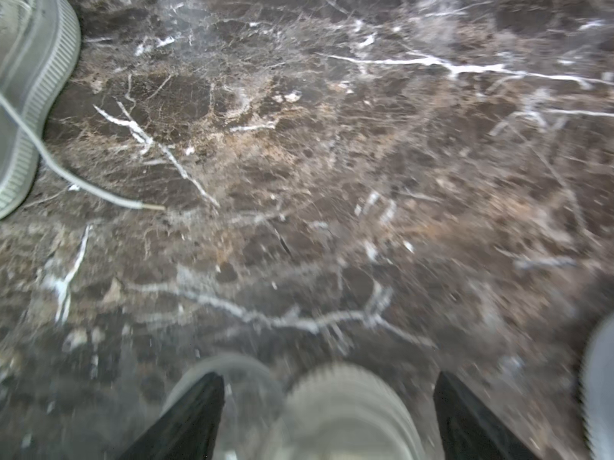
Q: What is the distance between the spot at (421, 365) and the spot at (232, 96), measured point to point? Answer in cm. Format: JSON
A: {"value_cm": 27.9}
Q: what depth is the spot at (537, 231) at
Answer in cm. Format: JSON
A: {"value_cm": 19.9}
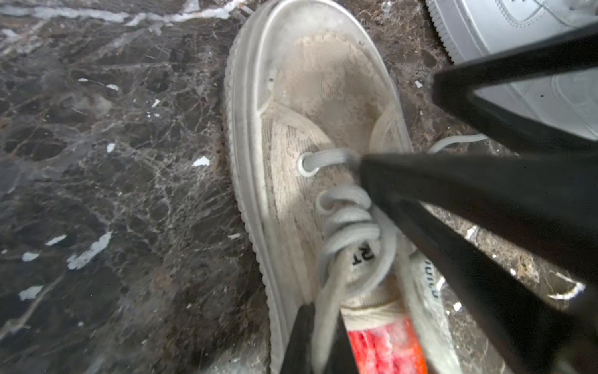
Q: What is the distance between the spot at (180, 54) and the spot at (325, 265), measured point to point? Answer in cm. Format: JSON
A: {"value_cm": 13.5}
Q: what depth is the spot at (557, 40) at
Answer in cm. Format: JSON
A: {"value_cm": 7.6}
